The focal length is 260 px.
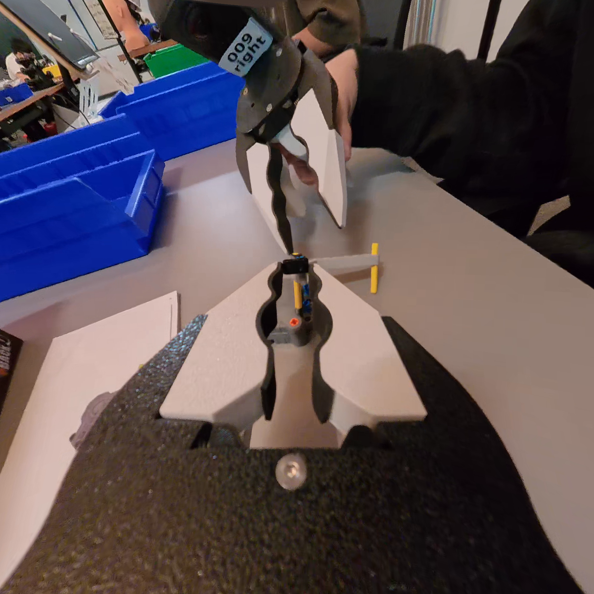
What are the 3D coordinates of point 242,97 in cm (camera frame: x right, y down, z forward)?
(-4.9, -17.6, 22.5)

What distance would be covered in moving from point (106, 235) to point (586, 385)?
40.5 centimetres

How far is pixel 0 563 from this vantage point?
0.472ft

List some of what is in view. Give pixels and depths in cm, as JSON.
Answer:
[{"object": "yellow axle", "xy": [373, 268], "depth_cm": 20.9}]

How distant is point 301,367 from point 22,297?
35.9cm

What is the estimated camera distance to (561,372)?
152mm

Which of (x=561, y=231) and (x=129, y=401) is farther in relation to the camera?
(x=561, y=231)

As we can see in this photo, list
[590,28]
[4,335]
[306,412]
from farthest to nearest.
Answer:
[4,335]
[590,28]
[306,412]

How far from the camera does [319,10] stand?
0.664m

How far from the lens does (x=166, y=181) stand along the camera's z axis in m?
0.444

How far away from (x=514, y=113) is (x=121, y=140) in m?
0.485

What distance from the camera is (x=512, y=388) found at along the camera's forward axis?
15.2 centimetres

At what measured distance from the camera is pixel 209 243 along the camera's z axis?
0.987 ft

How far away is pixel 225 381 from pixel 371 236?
0.721 feet

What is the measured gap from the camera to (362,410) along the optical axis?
2.57 inches

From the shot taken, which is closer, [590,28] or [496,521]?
[496,521]

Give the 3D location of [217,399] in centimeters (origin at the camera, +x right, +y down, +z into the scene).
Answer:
(-2.1, 2.6, 6.7)

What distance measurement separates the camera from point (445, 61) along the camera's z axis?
9.43 inches
